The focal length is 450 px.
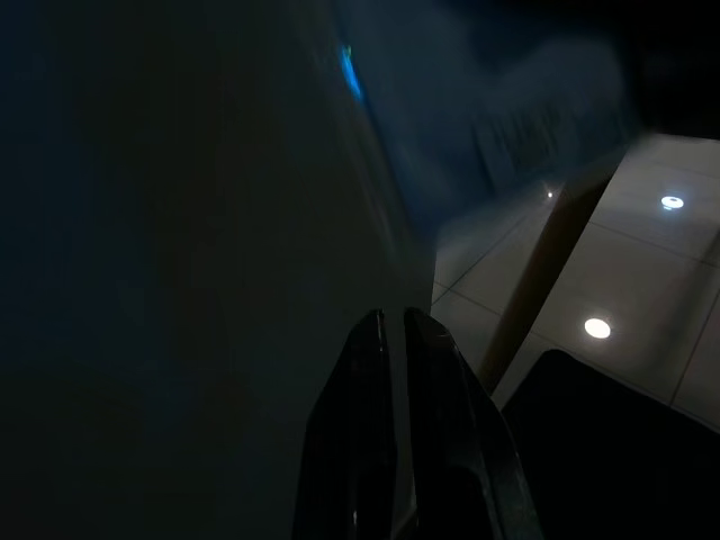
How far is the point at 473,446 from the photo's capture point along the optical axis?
0.07 metres

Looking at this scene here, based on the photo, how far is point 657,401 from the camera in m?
0.91
